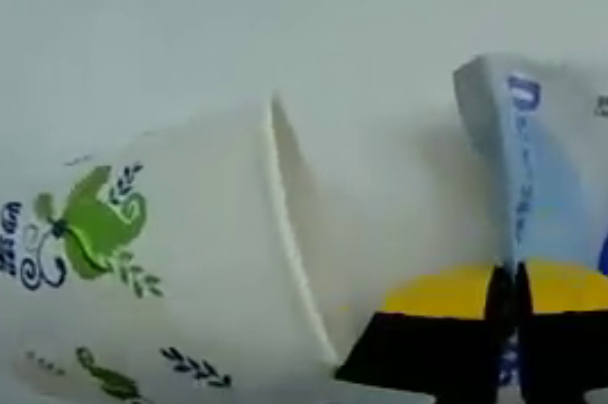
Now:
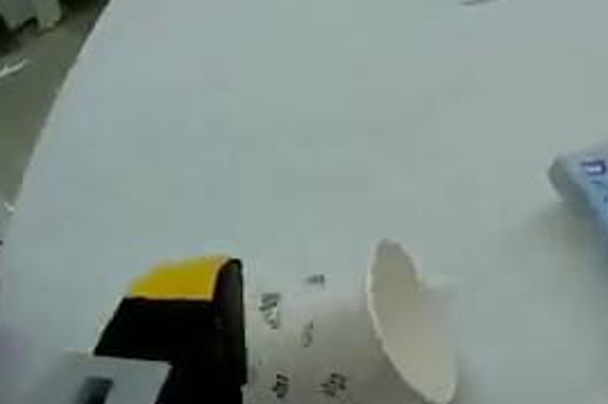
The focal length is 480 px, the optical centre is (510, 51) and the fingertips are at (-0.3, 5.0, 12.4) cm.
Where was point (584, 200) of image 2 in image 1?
[494, 136]
